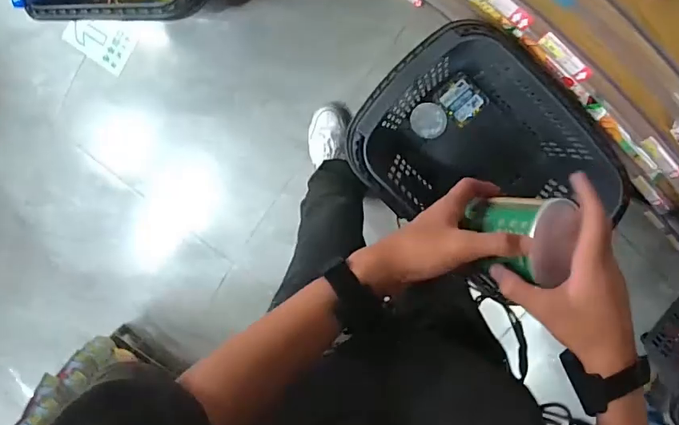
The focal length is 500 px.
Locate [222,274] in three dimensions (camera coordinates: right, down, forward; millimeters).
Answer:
(-351, 180, 1446)

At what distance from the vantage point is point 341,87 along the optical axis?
133.9 centimetres

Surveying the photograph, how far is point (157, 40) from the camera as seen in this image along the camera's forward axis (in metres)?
1.33

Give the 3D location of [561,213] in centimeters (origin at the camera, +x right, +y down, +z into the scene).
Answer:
(20.7, -0.3, 43.1)

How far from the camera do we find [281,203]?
1392 mm

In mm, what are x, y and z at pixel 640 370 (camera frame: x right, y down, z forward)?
(251, 125, 341)

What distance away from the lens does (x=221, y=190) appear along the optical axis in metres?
1.43

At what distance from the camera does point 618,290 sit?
38.4cm

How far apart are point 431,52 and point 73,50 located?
121.1cm

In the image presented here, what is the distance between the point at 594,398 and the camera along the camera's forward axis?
1.201 feet

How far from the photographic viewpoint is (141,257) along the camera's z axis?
151.5cm

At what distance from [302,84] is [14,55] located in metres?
1.15

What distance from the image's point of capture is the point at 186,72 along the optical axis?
4.411ft

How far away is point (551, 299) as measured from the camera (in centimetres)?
38.4
